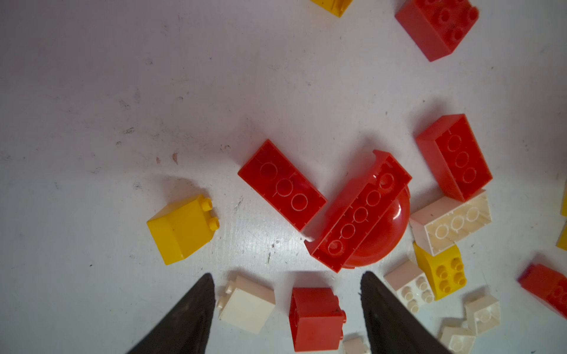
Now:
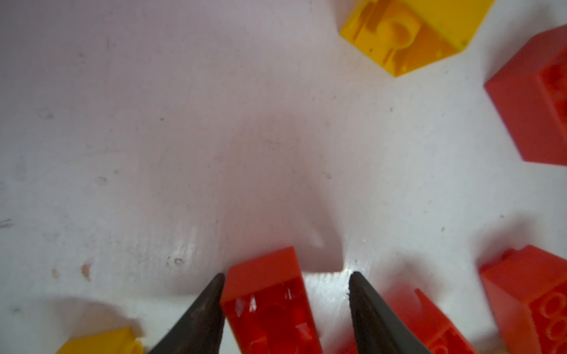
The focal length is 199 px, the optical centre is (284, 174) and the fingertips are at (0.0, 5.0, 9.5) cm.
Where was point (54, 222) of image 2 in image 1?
[156, 127]
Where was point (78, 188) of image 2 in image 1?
[168, 105]
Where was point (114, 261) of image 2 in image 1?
[190, 150]
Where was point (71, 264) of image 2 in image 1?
[166, 153]
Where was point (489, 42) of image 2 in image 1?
out of view
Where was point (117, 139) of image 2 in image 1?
[187, 73]
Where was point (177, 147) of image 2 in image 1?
[220, 74]
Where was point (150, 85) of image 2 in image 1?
[203, 39]
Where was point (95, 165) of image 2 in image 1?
[176, 90]
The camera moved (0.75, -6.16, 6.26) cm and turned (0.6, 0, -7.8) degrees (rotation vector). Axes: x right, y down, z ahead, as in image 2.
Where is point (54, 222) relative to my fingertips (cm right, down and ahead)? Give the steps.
In image 1: (156, 127)
Lens distortion: small
Without the rotation = (156, 127) rotated by (-0.6, 0, 7.8) degrees = (164, 112)
Shift in x = 164 - 54 = 110 px
Pixels from centre = 164 - 284 = -120 px
Depth = (focal length · move right - pixels from centre · move ahead) / shift = (199 · 0.75 - (-120) · 6.26) / 110 = (149.25 - (-751.2)) / 110 = 900.45 / 110 = 8.2 cm
Right of the camera = (x - centre x) · depth / focal length = (54 - 284) · 8.2 / 199 = -9.5 cm
Down from the camera = (y - centre y) · depth / focal length = (222 - 174) · 8.2 / 199 = 2.0 cm
From the fingertips = (right, down, depth) - fingertips = (-9.5, 2.0, 8.2) - (0.0, 5.0, 9.5) = (-9.5, -3.0, -1.3) cm
Is that point where the fingertips would close? no
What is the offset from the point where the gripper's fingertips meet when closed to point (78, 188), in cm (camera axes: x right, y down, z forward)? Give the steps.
In image 1: (168, 105)
Lens distortion: small
Without the rotation = (168, 105) rotated by (-0.6, 0, 7.8) degrees = (179, 92)
Shift in x = 179 - 78 = 101 px
Pixels from centre = 179 - 284 = -105 px
Depth = (focal length · move right - pixels from centre · move ahead) / shift = (199 · 0.75 - (-105) · 6.26) / 101 = (149.25 - (-657.3)) / 101 = 806.55 / 101 = 8.0 cm
Right of the camera = (x - centre x) · depth / focal length = (78 - 284) · 8.0 / 199 = -8.3 cm
Down from the camera = (y - centre y) · depth / focal length = (188 - 174) · 8.0 / 199 = 0.6 cm
From the fingertips = (right, down, depth) - fingertips = (-8.3, 0.6, 8.0) - (0.0, 5.0, 9.5) = (-8.3, -4.4, -1.5) cm
Is that point where the fingertips would close? no
